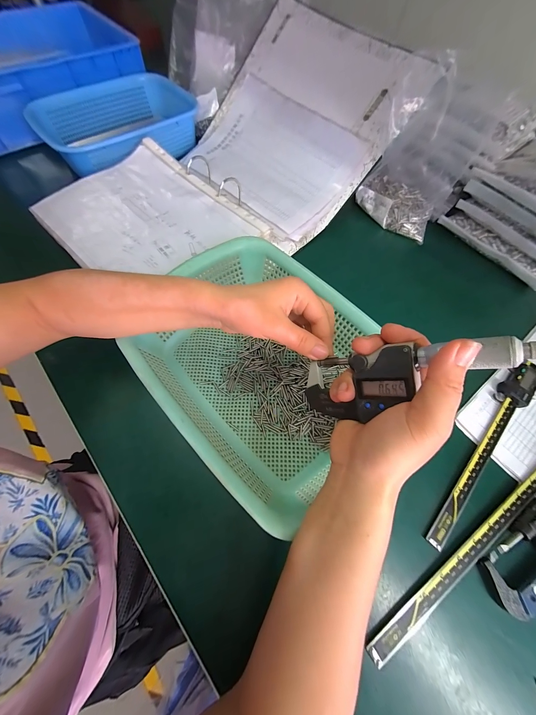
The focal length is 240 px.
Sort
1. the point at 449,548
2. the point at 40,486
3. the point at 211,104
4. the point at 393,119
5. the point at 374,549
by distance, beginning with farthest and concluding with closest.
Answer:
1. the point at 211,104
2. the point at 393,119
3. the point at 449,548
4. the point at 40,486
5. the point at 374,549

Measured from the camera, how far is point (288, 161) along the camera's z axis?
0.451 m

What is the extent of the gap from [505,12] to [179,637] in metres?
2.307

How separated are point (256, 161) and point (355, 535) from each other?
58.4 centimetres

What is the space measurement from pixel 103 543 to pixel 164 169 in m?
0.550

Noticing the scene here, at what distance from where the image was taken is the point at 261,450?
28.4 cm

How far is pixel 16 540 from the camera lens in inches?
7.53

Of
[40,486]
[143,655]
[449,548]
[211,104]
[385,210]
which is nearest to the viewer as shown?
[40,486]

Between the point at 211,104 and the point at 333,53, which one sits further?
the point at 211,104

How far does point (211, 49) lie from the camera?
0.460m

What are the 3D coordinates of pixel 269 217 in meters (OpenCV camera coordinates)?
(0.003, -0.247, 0.430)

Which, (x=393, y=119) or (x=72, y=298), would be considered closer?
(x=72, y=298)

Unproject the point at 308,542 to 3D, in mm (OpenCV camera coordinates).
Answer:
(28, 130, 171)

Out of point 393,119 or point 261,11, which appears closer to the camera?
point 393,119

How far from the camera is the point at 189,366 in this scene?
324mm

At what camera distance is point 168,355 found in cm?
32.5

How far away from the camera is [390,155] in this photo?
16.13 inches

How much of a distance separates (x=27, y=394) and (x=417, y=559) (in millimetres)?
1508

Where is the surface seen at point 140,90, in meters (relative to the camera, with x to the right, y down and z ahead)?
(-0.262, -0.547, 0.498)

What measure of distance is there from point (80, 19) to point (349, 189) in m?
0.696

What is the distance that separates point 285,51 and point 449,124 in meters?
0.341

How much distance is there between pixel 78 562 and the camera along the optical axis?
20.2 cm

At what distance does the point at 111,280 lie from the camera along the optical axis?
0.224 meters
